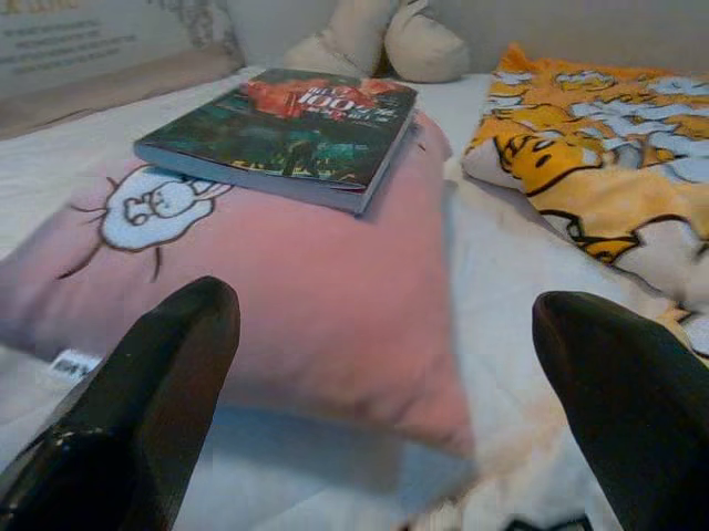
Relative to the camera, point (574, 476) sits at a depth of 0.210 m.
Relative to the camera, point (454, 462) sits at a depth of 0.244 m.
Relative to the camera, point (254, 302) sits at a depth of 0.218 m.
